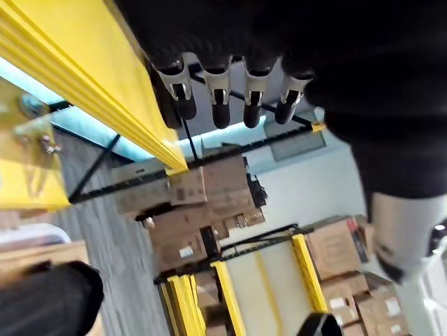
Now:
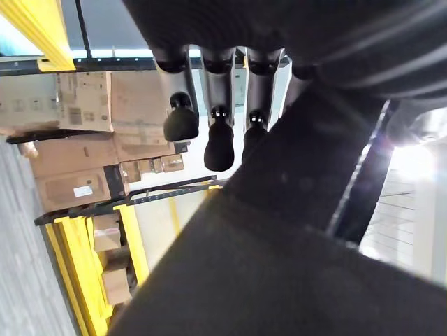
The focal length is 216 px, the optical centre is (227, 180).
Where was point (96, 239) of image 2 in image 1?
[198, 296]
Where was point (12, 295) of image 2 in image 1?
out of view
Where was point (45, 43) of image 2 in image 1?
[177, 166]
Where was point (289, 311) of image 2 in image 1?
out of view
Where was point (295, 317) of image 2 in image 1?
out of view
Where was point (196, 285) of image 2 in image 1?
out of view
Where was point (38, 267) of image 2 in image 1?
[157, 323]
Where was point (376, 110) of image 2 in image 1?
moved
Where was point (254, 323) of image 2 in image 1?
out of view
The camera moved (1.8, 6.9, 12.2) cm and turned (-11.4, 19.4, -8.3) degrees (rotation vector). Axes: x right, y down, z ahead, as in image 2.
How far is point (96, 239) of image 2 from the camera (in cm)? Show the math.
Match in image 1: (198, 296)
Lens distortion: small
Corrected for the turn = (198, 296) rotated by (11.4, -19.4, 8.3) degrees = (108, 244)
Disparity in x = 108 − 96 = 12 px
Pixels from centre = 108 − 227 = -119 px
Depth = (focal length × move right − pixels from centre × move ahead) / disparity = (216 × 1.8 − (-119) × 12.2) / 12 = (388.8 − (-1451.8)) / 12 = 1840.6 / 12 = 153.4 cm
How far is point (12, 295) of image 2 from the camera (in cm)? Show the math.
Match in image 1: out of view, so can't triangulate
Depth ≈ 105.9 cm
